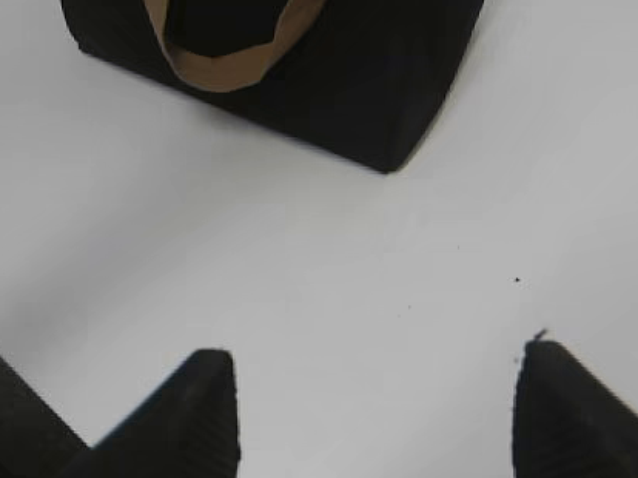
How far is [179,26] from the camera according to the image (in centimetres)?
47.1

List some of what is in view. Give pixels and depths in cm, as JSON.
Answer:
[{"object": "bag", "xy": [355, 47], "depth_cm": 44.9}]

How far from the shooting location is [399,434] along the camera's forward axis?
1.449 ft

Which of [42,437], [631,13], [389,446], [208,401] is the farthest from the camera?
[42,437]

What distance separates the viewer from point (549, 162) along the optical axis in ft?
1.720

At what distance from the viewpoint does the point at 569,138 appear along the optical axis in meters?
0.533

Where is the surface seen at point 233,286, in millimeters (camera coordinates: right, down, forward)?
(-54, 30, 487)

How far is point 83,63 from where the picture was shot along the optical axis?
56.3cm

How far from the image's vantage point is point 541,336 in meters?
0.466

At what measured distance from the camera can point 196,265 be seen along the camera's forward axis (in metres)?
0.493

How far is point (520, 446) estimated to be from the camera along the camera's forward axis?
11.5 centimetres

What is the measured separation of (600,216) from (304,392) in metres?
0.233

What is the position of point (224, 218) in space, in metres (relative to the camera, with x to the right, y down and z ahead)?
(-0.062, -0.014, 0.508)

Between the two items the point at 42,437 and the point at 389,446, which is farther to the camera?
the point at 42,437

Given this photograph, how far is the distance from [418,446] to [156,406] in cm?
36.3

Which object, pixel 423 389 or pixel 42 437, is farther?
pixel 42 437

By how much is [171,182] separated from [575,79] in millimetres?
304

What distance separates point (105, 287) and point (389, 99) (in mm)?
212
